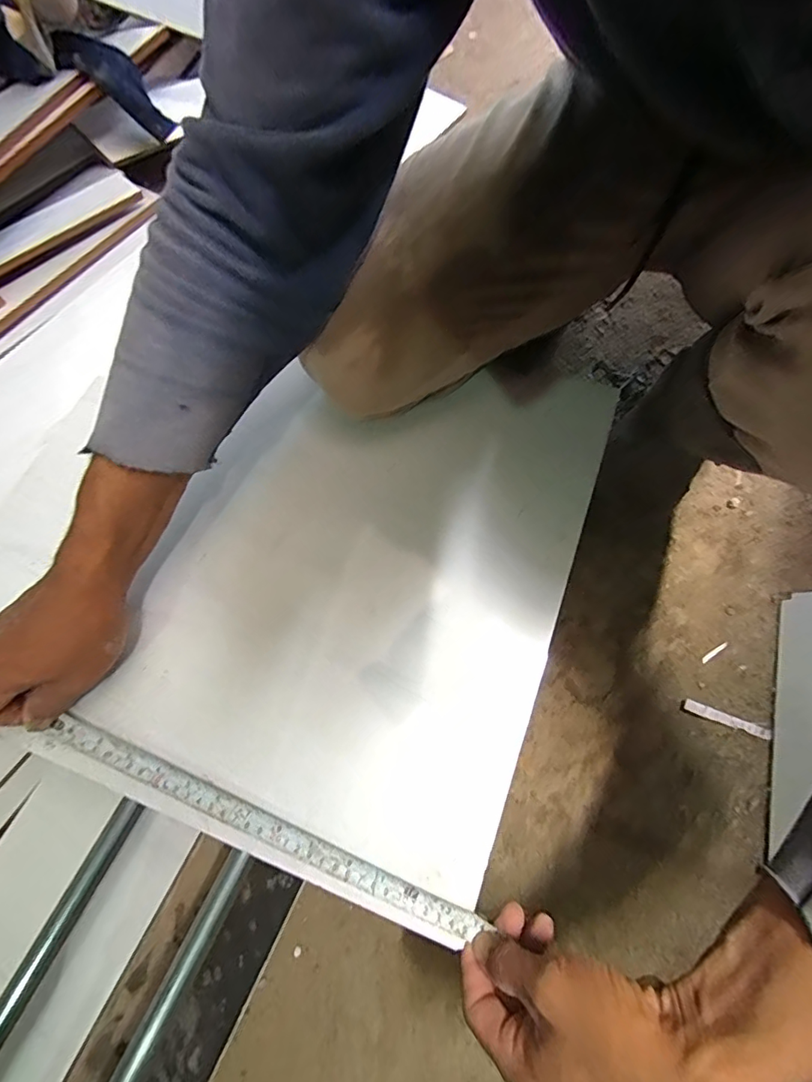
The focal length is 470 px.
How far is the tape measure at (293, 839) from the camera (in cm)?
33.8
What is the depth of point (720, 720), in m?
0.484
